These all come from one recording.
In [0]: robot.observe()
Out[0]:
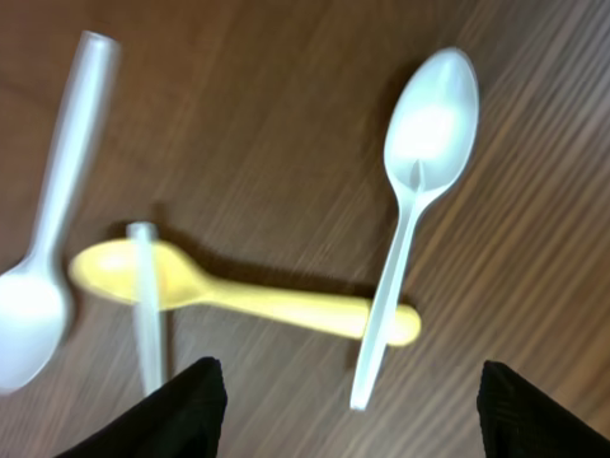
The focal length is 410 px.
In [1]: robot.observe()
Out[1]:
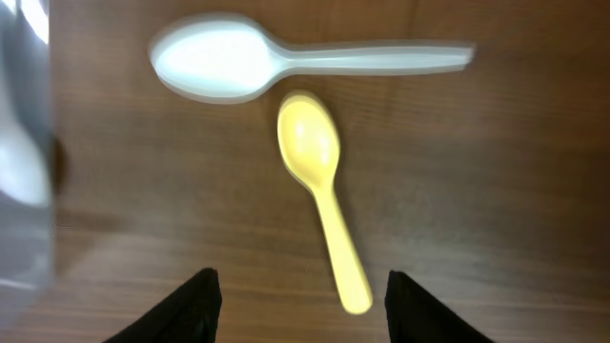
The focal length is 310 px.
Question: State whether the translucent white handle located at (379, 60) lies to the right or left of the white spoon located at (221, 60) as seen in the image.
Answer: right

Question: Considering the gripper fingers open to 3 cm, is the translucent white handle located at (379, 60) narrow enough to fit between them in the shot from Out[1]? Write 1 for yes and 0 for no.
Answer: 1

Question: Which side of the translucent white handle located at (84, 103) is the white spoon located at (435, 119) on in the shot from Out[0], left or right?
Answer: right

